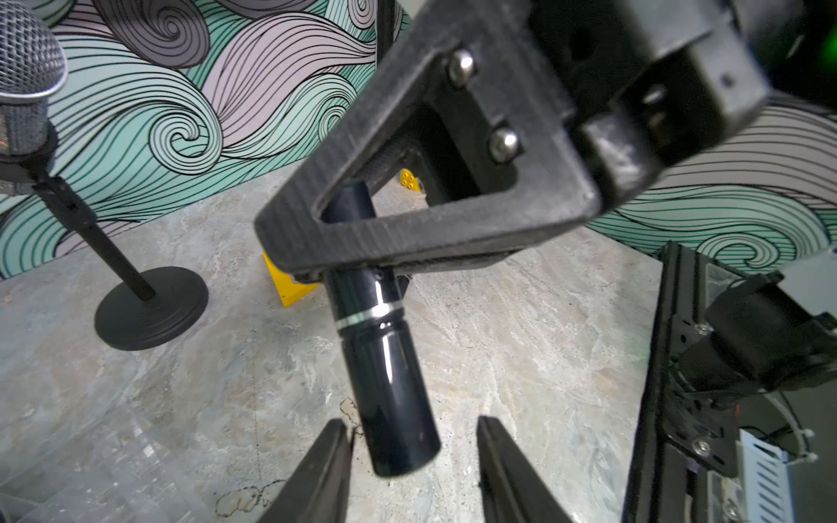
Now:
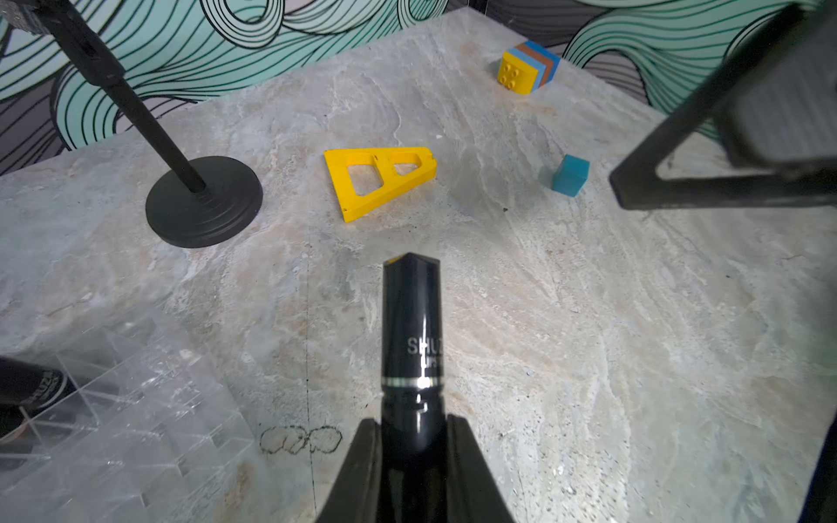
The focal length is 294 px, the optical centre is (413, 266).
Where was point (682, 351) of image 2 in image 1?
[546, 362]
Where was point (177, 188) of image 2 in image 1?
[127, 298]
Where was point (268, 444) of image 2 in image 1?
[224, 509]
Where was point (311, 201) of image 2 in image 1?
[253, 293]
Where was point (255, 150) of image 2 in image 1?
[200, 257]
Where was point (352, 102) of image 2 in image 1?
hidden
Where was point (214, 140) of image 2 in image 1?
[160, 253]
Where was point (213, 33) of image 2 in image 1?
[160, 167]
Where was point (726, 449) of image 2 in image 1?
[580, 425]
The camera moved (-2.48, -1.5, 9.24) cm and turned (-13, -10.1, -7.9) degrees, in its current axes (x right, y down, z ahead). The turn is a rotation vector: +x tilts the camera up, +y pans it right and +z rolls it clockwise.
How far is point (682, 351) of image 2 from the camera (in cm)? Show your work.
Match in image 1: (546, 362)
Lens distortion: small
With the camera's turn undone = (546, 362) rotated by (13, 10.1, 7.9) degrees = (594, 319)
Disparity in x = 594 − 682 = -88 px
Pixels from centre = 594 − 413 = 181 px
Depth = (focal length × move right − pixels from centre × move ahead) / disparity = (294 × (-2.48) − 181 × 9.24) / (-88) = (-729.12 − 1672.44) / (-88) = -2401.56 / (-88) = 27.3 cm
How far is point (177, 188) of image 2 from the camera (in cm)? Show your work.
Match in image 1: (127, 298)
Lens distortion: small
With the camera's turn undone = (127, 298) rotated by (13, 10.1, 7.9) degrees = (213, 200)
Disparity in x = 213 − 177 = 36 px
Pixels from centre = 213 − 413 = -200 px
Depth = (focal length × move right − pixels from centre × move ahead) / disparity = (294 × (-2.48) − (-200) × 9.24) / 36 = (-729.12 − (-1848)) / 36 = 1118.88 / 36 = 31.1 cm
